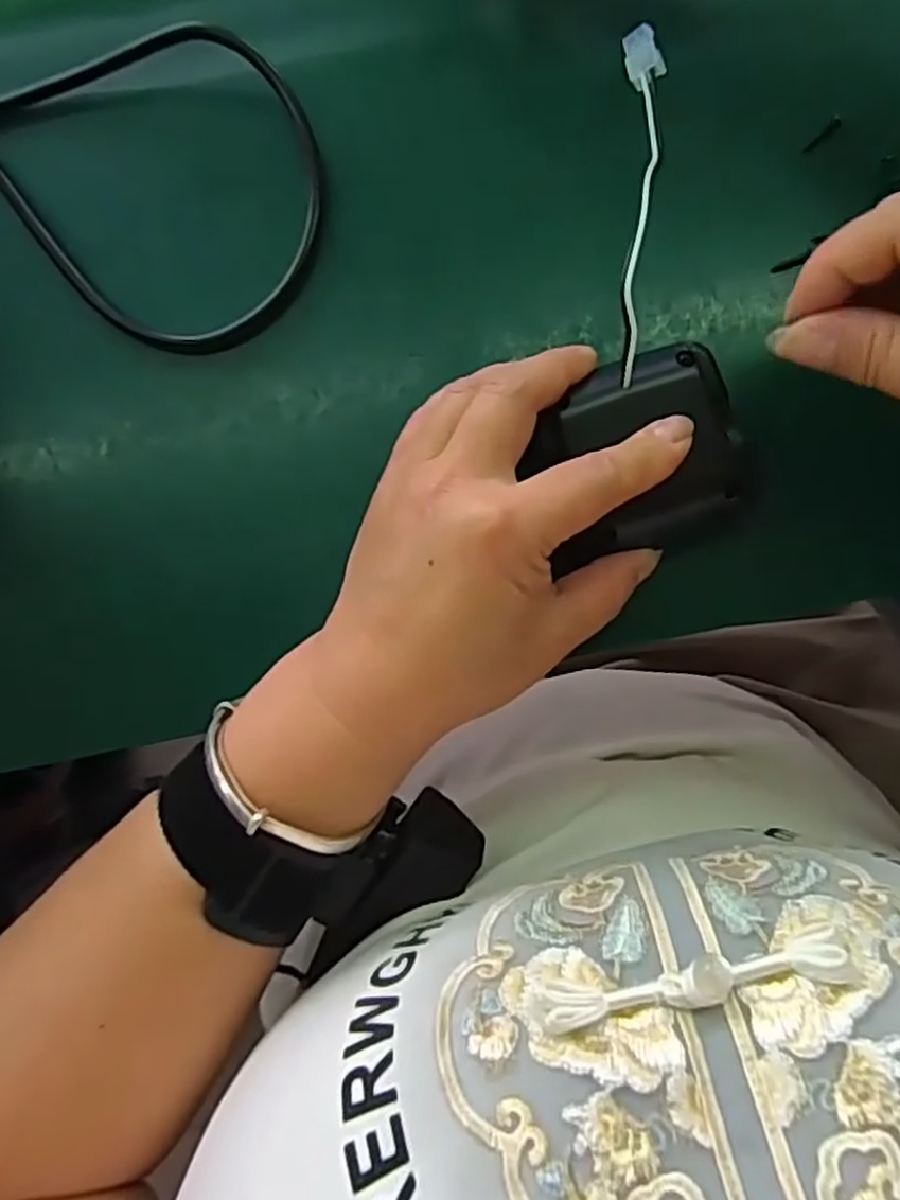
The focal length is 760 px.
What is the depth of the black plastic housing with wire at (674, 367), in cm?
26.2
